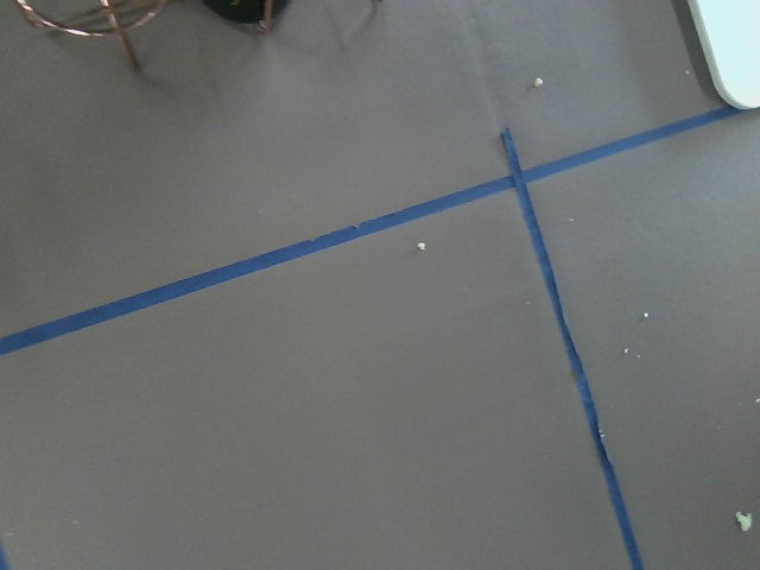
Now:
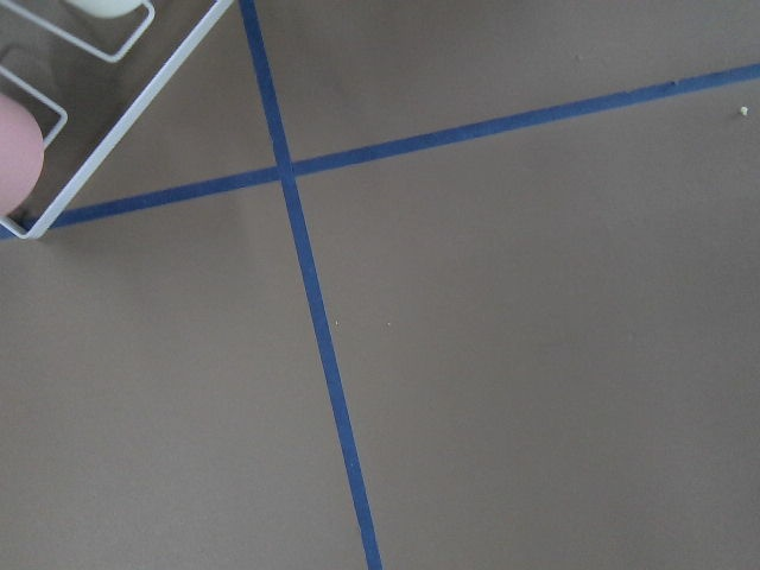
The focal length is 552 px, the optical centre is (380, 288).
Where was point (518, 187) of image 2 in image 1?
[212, 347]
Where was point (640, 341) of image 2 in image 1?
[360, 480]
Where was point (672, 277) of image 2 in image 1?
[381, 411]
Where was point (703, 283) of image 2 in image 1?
[411, 411]
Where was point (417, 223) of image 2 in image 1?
[102, 403]
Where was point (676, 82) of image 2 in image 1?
[356, 226]
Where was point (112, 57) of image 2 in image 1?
out of view
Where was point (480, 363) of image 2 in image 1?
[195, 540]
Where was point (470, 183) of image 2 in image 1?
[158, 351]
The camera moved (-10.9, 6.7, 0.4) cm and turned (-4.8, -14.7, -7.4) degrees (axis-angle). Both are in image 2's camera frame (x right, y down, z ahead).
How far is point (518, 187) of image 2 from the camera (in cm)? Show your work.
Same point in image 1: (212, 347)
Lens distortion: small
With the camera's turn undone = (212, 347) rotated by (4.8, 14.7, 7.4) degrees = (356, 287)
Disparity in x = 356 - 518 = -162 px
Pixels from centre = 356 - 380 = -24 px
Depth = (focal length * move right - pixels from centre * move ahead) / disparity = (552 * (-10.9) - (-24) * 0.4) / (-162) = (-6016.8 - (-9.6)) / (-162) = -6007.2 / (-162) = 37.1 cm
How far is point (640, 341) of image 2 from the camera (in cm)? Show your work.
Same point in image 1: (360, 480)
Lens distortion: small
With the camera's turn undone = (360, 480) rotated by (4.8, 14.7, 7.4) degrees = (480, 437)
Disparity in x = 480 - 640 = -160 px
Pixels from centre = 480 - 380 = 100 px
Depth = (focal length * move right - pixels from centre * move ahead) / disparity = (552 * (-10.9) - 100 * 0.4) / (-160) = (-6016.8 - 40) / (-160) = -6056.8 / (-160) = 37.9 cm
